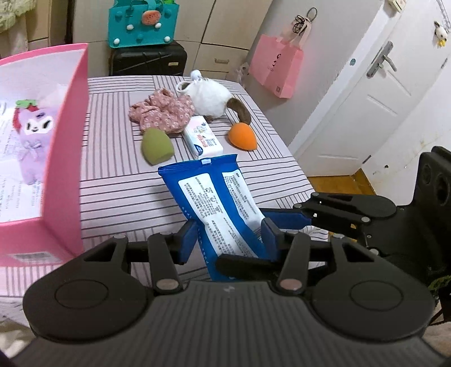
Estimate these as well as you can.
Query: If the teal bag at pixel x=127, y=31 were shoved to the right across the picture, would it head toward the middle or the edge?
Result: The middle
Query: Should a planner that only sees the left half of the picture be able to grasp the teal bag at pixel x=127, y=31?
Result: Yes
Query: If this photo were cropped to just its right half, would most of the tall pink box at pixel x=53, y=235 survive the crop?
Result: No
